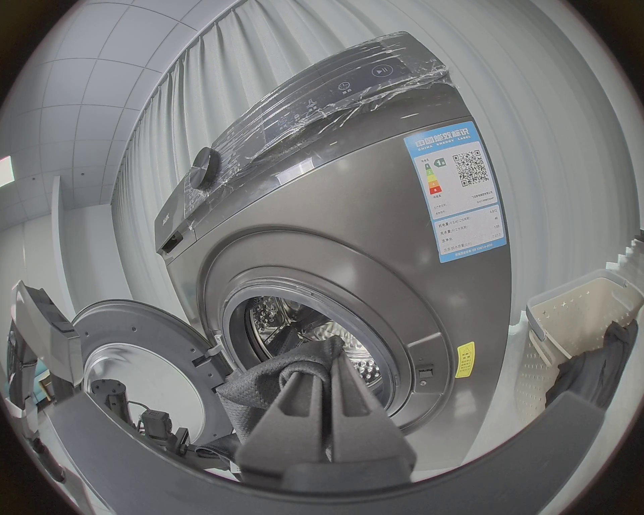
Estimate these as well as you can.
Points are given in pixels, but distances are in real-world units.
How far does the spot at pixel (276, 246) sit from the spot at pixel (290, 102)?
160 millimetres
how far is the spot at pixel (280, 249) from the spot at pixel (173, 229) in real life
242 millimetres
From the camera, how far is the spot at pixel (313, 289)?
199 millimetres
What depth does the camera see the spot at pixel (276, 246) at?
201 millimetres
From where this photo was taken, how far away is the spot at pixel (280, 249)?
201 millimetres
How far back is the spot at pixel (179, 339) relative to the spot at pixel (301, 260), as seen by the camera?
73 millimetres
